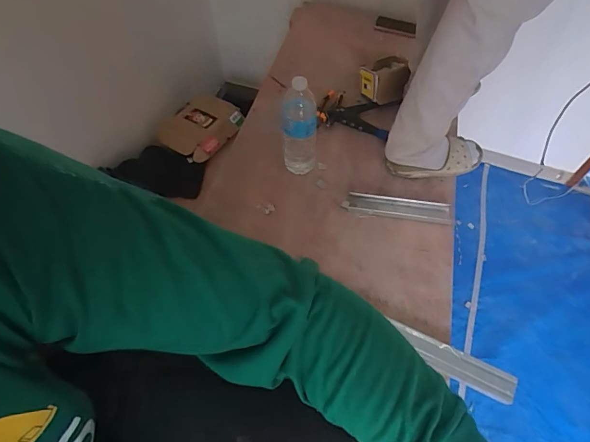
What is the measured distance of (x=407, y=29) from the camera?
126.0cm

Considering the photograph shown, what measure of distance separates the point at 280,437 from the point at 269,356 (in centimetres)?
8.5

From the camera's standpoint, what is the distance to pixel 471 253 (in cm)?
156.8

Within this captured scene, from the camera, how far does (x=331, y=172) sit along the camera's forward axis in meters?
0.962

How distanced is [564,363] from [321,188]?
1.216m

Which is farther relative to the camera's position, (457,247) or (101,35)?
(457,247)

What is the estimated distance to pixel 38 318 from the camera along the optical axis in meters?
0.200

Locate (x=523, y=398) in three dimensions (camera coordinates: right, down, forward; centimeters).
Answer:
(83.6, 64.6, 129.7)

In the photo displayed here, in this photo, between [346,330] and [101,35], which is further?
[101,35]

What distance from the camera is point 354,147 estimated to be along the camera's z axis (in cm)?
98.9

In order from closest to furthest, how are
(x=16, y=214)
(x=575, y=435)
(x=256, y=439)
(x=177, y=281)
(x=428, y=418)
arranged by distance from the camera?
(x=16, y=214) → (x=177, y=281) → (x=428, y=418) → (x=256, y=439) → (x=575, y=435)

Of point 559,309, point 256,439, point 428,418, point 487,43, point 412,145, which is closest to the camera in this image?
point 428,418

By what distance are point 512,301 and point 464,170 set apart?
0.852 metres

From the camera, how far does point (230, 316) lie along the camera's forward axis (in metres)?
0.263

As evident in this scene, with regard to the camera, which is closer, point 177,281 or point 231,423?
point 177,281

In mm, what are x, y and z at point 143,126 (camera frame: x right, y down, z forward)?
(-578, -367, 1503)

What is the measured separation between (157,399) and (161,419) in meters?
0.017

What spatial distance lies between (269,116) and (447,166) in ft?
1.610

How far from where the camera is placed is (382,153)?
37.77 inches

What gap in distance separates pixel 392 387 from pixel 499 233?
1614 mm

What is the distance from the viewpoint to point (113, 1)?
841 mm

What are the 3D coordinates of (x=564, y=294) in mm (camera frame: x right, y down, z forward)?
(1126, 308, 1467)

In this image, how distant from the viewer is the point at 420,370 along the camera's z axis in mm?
283
